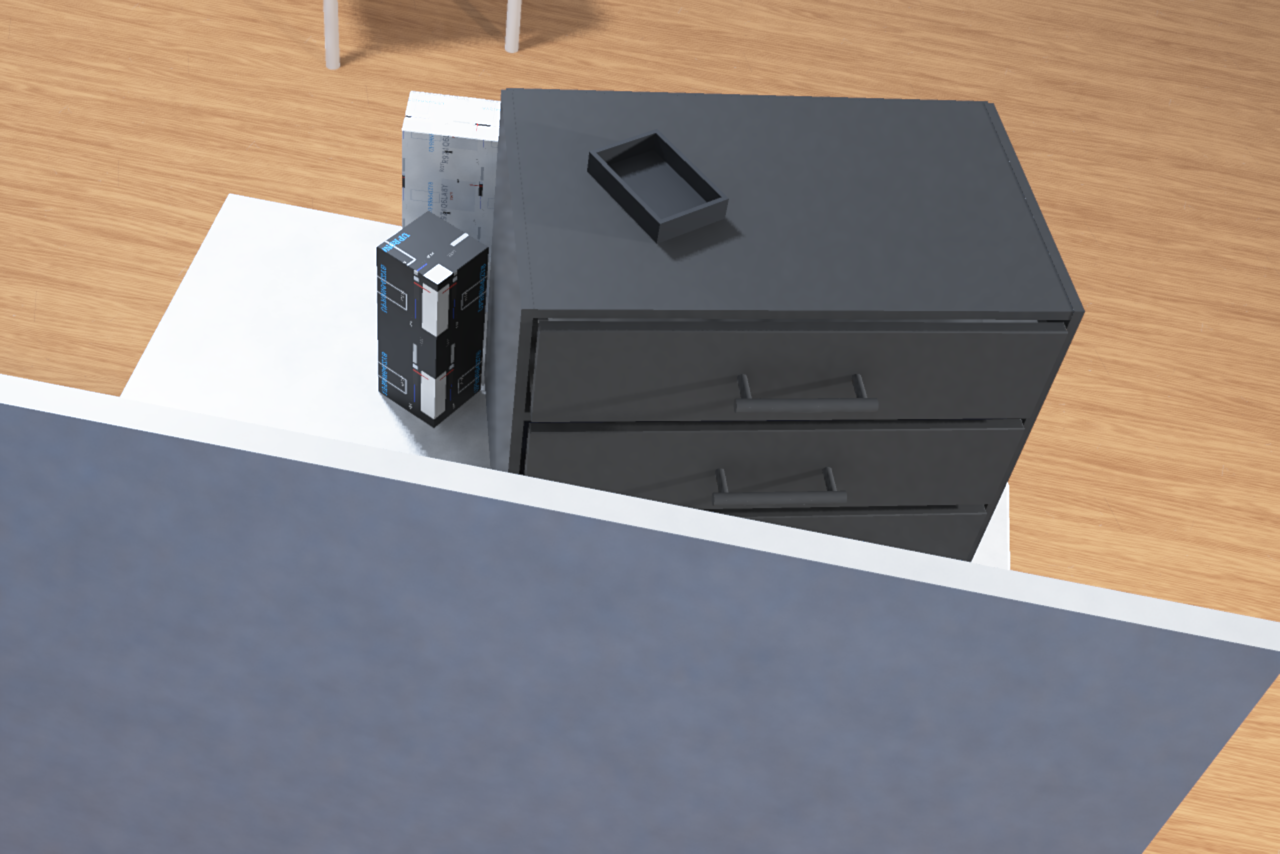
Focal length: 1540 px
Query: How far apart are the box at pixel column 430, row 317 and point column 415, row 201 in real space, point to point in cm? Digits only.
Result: 17
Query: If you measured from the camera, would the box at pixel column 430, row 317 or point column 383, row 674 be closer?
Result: point column 383, row 674
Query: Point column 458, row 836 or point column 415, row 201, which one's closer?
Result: point column 458, row 836
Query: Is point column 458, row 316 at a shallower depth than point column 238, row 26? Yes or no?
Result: yes
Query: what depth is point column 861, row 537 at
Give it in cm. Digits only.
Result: 138
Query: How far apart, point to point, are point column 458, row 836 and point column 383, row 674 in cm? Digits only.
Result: 21
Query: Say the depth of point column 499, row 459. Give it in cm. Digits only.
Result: 137
